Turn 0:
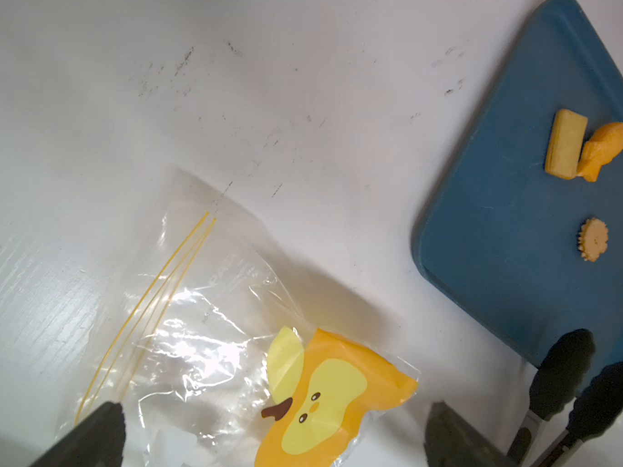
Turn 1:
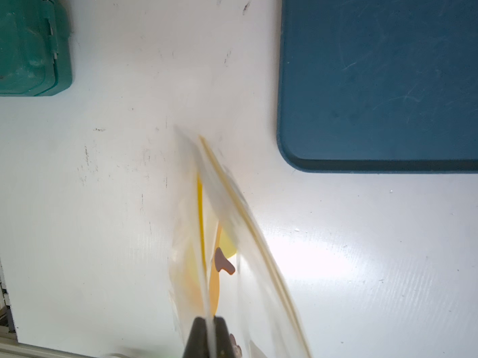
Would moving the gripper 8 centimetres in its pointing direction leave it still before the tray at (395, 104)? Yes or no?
yes
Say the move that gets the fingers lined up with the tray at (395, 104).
16.5 centimetres to the right and 6.9 centimetres up
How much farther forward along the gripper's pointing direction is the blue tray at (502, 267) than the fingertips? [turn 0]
about 19.1 centimetres
